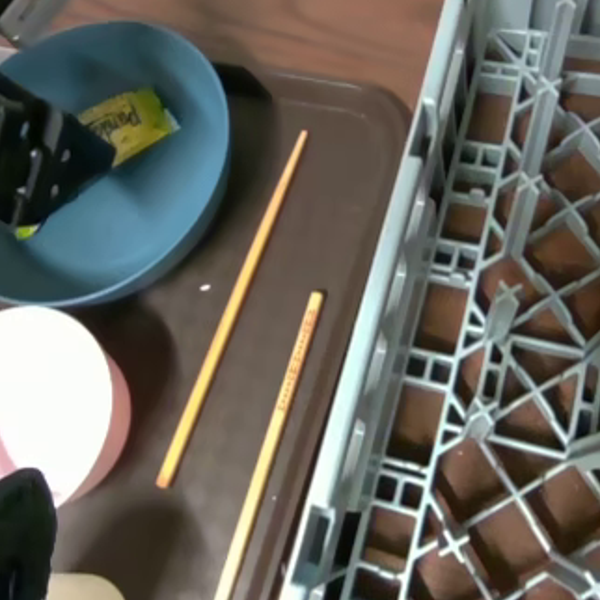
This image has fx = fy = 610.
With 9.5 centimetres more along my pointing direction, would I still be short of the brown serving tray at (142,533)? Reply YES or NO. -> YES
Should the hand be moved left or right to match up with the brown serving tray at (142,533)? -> left
